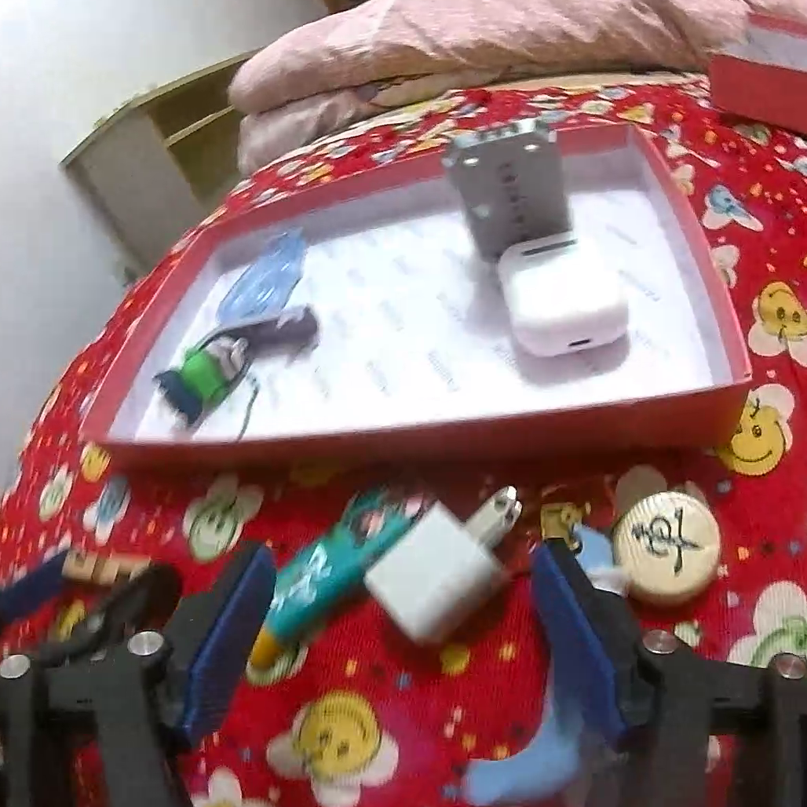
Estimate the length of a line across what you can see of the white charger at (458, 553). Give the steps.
Actual size ≈ 4.6 cm
Edge pixels: (393, 620), (517, 495)
Size in pixels = √((517 - 393)² + (620 - 495)²) = 176 px
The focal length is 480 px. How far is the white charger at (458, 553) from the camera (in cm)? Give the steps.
Depth = focal length × actual size / size in pixels = 480 × 4.6 / 176 = 12.5 cm
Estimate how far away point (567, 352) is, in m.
0.169
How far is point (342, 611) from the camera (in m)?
0.146
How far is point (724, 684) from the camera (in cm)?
6.2
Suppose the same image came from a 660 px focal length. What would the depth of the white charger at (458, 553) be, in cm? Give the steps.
Depth = focal length × actual size / size in pixels = 660 × 4.6 / 176 = 17.2 cm
